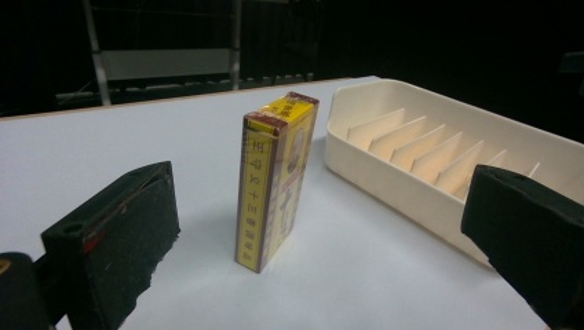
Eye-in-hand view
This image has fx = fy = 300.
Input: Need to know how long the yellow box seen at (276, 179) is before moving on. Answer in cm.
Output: It comes to about 12.7 centimetres.
